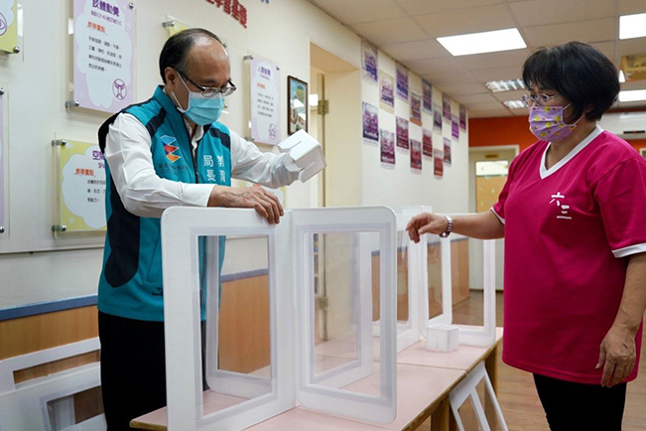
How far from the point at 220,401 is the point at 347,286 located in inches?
17.0

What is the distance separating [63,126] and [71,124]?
0.05m

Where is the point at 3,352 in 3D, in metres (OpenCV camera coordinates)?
(-1.04, 0.45, 2.06)

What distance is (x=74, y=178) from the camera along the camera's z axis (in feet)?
7.63

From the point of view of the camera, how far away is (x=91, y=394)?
7.73 ft

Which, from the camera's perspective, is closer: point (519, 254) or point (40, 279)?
point (519, 254)

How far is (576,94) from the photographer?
63.7 inches

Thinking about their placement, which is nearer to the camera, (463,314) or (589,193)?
(589,193)

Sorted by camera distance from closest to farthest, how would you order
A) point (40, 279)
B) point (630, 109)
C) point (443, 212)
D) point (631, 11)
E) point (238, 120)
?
point (40, 279)
point (238, 120)
point (631, 11)
point (443, 212)
point (630, 109)

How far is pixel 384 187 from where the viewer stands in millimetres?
5663

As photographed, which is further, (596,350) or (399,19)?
(399,19)

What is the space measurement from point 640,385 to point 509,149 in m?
5.70

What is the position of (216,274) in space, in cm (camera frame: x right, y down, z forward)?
(-24, 13, 142)

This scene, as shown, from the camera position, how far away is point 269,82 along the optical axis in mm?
3733

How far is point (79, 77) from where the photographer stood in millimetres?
2347

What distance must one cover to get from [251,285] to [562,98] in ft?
2.98

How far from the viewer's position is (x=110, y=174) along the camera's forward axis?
1692 mm

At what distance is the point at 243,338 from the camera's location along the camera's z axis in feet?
5.06

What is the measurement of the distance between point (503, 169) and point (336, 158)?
17.7ft

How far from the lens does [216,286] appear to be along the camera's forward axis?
4.70 ft

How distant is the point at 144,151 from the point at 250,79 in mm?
2016

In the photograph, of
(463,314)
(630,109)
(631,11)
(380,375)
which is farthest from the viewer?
(630,109)

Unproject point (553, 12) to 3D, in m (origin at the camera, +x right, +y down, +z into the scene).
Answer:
(1.66, -1.47, 4.73)
